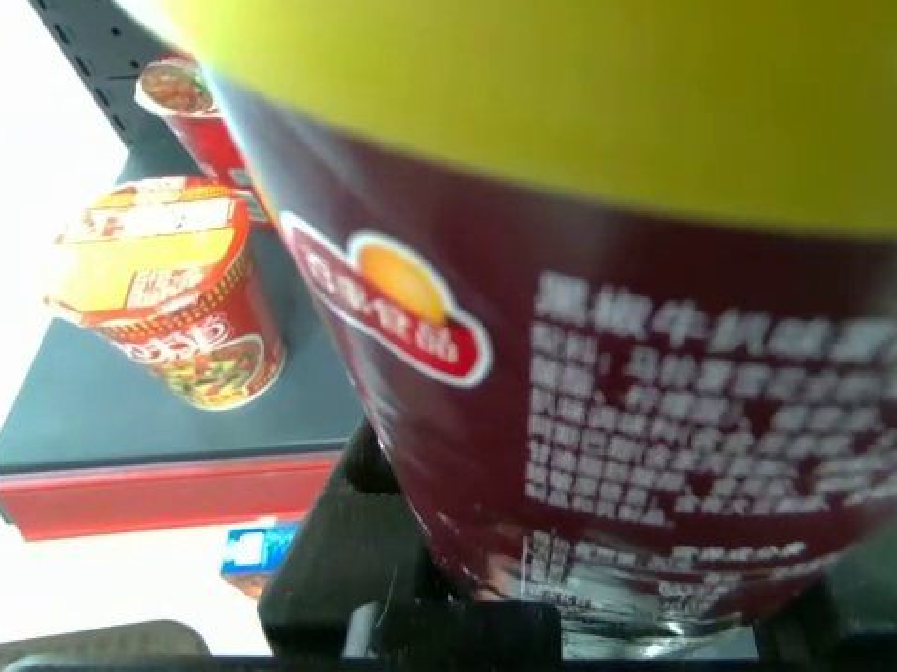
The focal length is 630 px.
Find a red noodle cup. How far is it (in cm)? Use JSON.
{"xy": [159, 284], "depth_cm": 26.7}
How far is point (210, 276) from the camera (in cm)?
27.2
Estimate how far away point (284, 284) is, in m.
0.397
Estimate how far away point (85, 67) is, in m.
0.442
